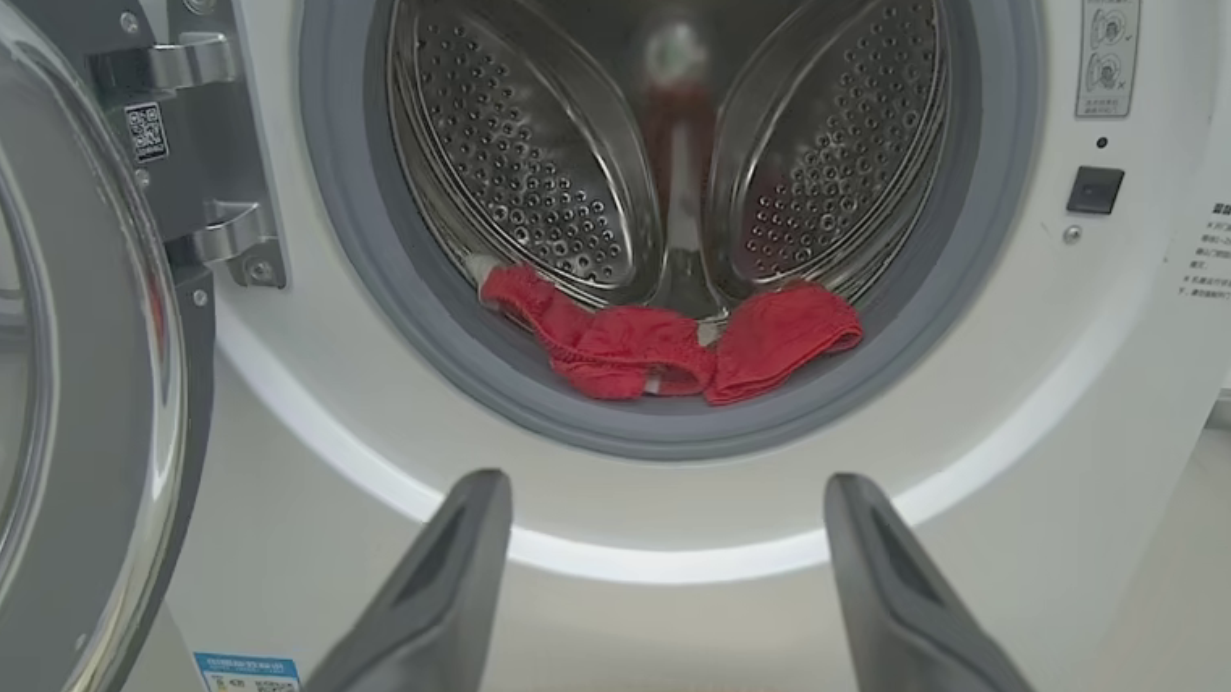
**Does a 4 centimetres opening suffice to grasp the red garment seen at column 791, row 325 across its width?**
No.

